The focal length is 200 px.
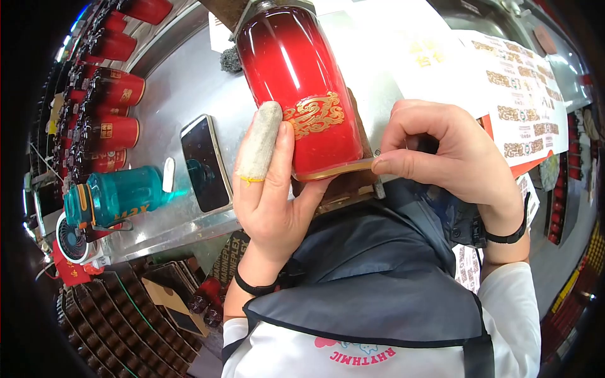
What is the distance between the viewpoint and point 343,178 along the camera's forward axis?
0.721ft

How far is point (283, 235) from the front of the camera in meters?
0.164

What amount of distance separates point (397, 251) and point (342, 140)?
0.209 m

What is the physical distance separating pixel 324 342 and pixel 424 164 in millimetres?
197

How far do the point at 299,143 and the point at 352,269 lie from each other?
21.6cm

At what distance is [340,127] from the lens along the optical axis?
14.9 centimetres

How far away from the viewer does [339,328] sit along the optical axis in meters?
0.161

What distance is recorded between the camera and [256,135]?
5.20 inches

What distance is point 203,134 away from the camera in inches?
10.23

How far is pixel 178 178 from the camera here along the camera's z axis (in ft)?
0.964

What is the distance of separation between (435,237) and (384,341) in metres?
0.233

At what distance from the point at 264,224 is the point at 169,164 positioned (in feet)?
0.936

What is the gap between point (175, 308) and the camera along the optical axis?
846 millimetres

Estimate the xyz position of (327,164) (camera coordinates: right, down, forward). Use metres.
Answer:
(0.007, -0.022, 0.159)

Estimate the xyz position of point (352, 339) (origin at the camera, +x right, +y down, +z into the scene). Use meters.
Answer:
(0.033, 0.144, 0.146)

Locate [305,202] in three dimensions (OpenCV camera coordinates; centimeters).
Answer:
(-1.2, 1.1, 18.4)

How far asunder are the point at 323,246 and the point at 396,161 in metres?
0.234

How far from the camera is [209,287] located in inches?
27.15
